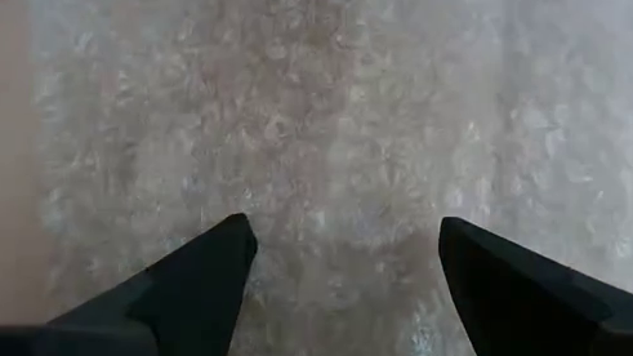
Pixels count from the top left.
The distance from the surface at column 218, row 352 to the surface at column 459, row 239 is 57 millimeters.
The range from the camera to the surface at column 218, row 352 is 85 millimeters.
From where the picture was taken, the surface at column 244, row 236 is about 97 millimeters away.
